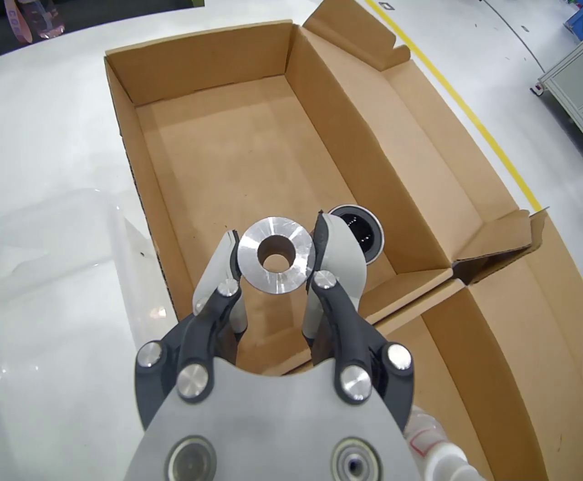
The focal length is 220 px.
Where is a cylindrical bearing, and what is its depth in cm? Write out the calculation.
Position in the image: (270, 236)
Endpoints: (237, 255), (314, 255)
Size in the image = 314 − 237 = 77 px
Physical size ≈ 3.8 cm
Depth = focal length × physical size ÷ size in the image = 220 × 3.8 ÷ 77 = 10.9 cm
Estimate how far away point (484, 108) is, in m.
1.45
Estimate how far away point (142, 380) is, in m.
0.06
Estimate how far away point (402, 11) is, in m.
1.67
